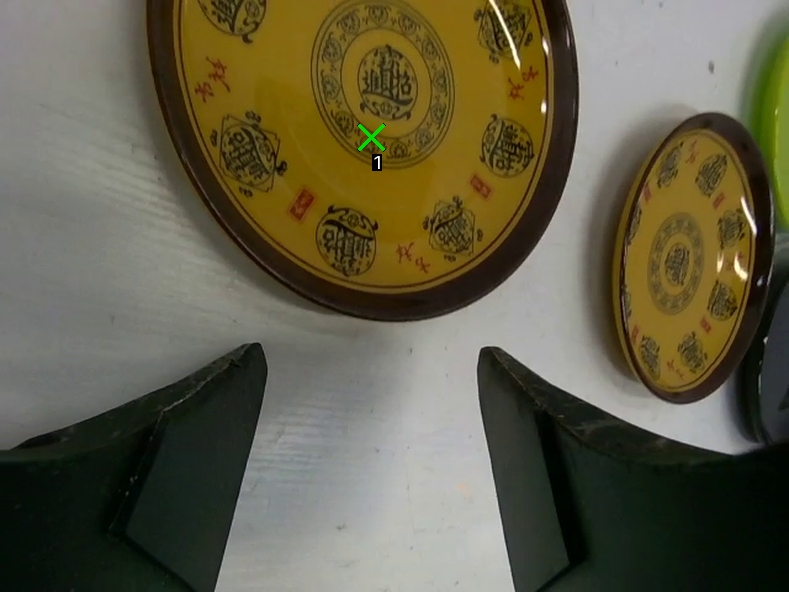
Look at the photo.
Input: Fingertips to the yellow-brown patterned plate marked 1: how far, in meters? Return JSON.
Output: {"estimate_m": 0.071}
